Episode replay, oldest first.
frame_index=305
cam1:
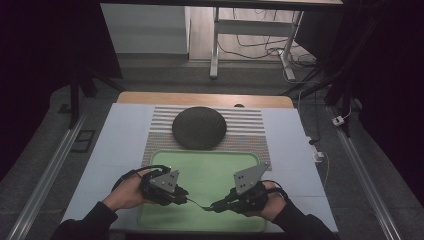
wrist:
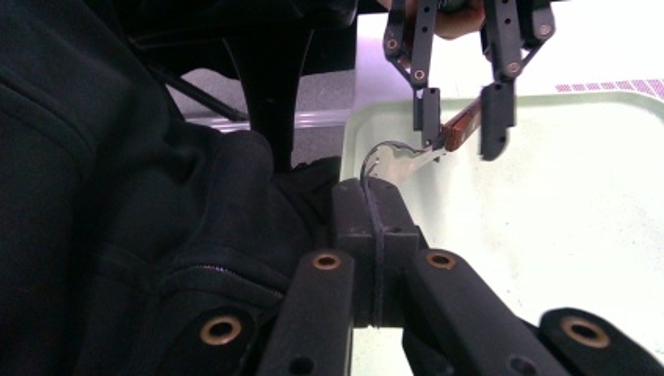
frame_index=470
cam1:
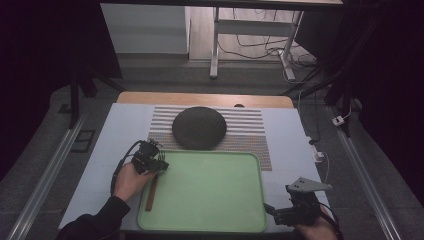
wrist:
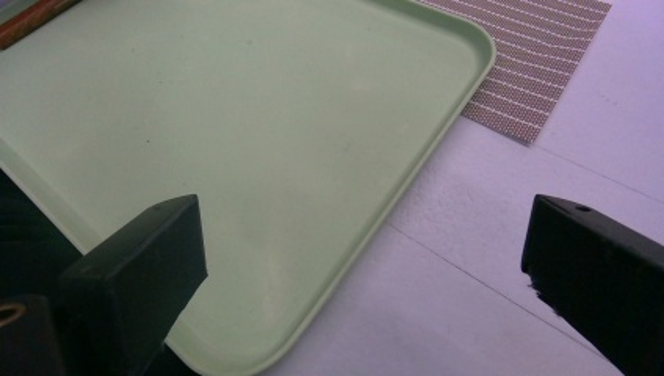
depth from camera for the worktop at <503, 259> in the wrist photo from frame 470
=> In camera coordinates, the worktop at <503, 259> in the wrist photo from frame 470 has a depth of 17.3 centimetres.
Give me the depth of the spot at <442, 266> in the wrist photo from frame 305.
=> In camera coordinates, the spot at <442, 266> in the wrist photo from frame 305 has a depth of 7.2 centimetres.
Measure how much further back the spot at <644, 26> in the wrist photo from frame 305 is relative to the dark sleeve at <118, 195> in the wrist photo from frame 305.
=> Seen from the camera, the spot at <644, 26> in the wrist photo from frame 305 lies further off than the dark sleeve at <118, 195> in the wrist photo from frame 305 by about 12.8 centimetres.
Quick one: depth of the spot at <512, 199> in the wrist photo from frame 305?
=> The estimated depth of the spot at <512, 199> in the wrist photo from frame 305 from the camera is 24.9 centimetres.
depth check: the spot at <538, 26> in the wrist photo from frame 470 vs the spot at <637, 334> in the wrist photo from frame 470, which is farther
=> From the camera's viewpoint, the farther of the spot at <538, 26> in the wrist photo from frame 470 and the spot at <637, 334> in the wrist photo from frame 470 is the spot at <538, 26> in the wrist photo from frame 470.
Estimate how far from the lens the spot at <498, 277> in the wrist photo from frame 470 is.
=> Seen from the camera, the spot at <498, 277> in the wrist photo from frame 470 lies at a depth of 16.9 centimetres.
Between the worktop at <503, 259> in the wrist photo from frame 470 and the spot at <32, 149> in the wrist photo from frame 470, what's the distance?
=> The straight-line distance between the worktop at <503, 259> in the wrist photo from frame 470 and the spot at <32, 149> in the wrist photo from frame 470 is 30.7 centimetres.
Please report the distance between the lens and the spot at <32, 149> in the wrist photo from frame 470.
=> The spot at <32, 149> in the wrist photo from frame 470 is at a depth of 23.3 centimetres.
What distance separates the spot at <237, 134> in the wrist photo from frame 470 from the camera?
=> Measured from the camera, the spot at <237, 134> in the wrist photo from frame 470 is 22.3 centimetres away.
